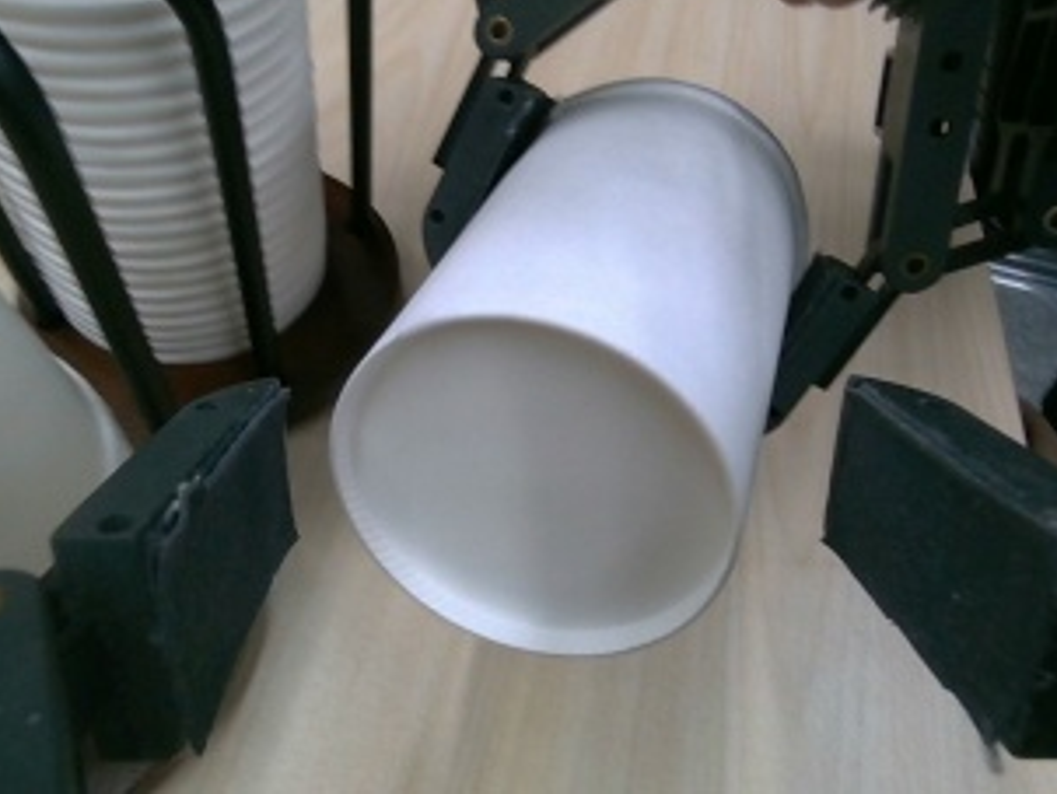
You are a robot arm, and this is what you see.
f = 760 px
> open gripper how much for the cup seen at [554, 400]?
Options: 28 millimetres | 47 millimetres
47 millimetres
